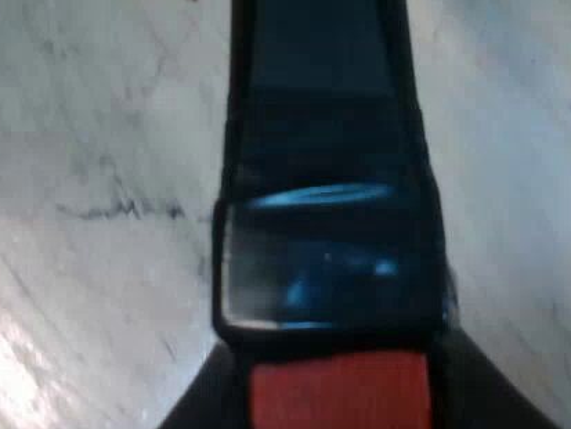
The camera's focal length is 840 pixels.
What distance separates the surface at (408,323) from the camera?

approx. 8.9 centimetres

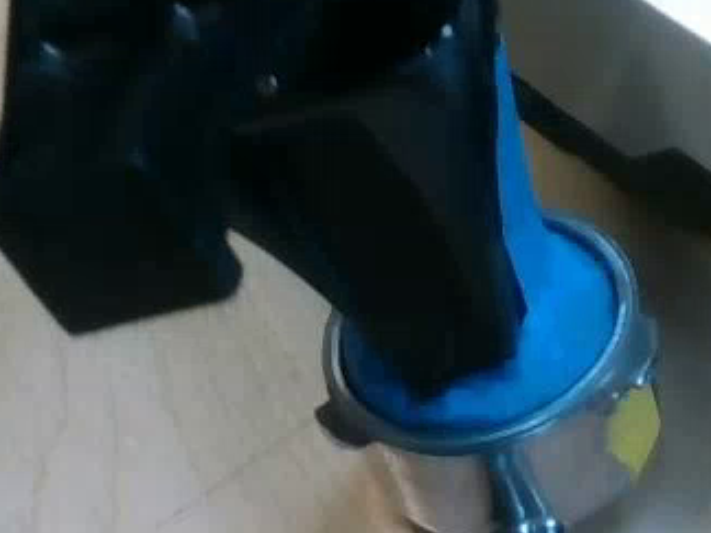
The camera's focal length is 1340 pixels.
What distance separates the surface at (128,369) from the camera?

approx. 29.2 centimetres

